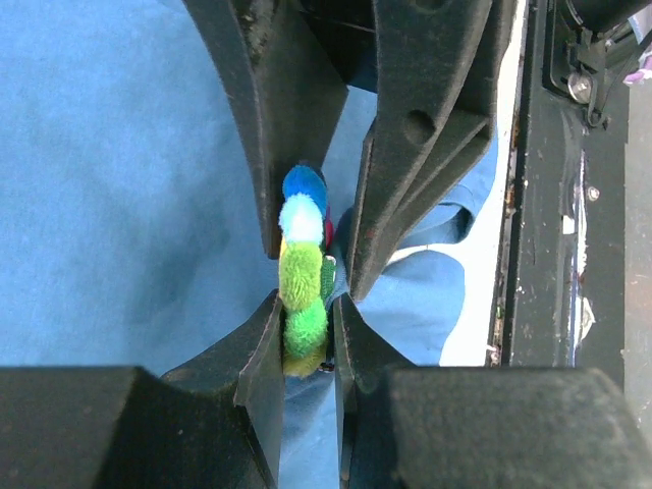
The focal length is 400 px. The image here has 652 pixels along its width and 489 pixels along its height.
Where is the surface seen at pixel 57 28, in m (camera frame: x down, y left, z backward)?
(-0.112, 0.137, -0.199)

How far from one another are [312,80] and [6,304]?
16.3 cm

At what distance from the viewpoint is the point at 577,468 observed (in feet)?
0.095

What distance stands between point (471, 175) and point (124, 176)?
221 millimetres

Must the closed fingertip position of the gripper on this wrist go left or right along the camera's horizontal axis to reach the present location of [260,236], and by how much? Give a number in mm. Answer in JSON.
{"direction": "left", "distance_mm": 32}

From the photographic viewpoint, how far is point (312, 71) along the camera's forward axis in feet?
0.439

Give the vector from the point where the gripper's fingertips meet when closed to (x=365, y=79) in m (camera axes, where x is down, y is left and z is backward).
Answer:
(-0.083, -0.020, -0.002)

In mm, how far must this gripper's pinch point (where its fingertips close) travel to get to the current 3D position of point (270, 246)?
27

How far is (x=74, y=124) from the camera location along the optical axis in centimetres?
19.5

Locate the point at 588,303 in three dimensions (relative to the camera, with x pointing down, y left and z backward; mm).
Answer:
(44, -214, -327)

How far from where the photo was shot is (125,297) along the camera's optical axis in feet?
0.631

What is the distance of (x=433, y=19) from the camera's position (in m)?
0.072

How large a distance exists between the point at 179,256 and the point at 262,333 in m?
0.120

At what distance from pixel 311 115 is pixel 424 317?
15.4 cm

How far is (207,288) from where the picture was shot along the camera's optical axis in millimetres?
208

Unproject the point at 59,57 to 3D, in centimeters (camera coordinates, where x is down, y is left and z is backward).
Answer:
(-9.6, 13.5, -19.7)

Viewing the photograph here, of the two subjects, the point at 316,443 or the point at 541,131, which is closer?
the point at 316,443

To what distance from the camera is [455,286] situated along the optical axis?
0.264 m

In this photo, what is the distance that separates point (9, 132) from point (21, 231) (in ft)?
0.155

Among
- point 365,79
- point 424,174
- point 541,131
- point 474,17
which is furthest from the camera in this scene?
point 541,131

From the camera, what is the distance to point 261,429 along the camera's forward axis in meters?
0.095

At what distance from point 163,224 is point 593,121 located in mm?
380

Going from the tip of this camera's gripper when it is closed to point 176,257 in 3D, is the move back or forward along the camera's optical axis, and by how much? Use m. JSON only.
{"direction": "forward", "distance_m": 0.055}

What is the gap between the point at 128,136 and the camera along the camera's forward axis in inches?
8.06

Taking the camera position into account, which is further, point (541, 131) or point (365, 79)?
point (541, 131)

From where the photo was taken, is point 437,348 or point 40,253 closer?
point 40,253

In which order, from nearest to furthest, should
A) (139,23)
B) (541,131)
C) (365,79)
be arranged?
(365,79)
(139,23)
(541,131)
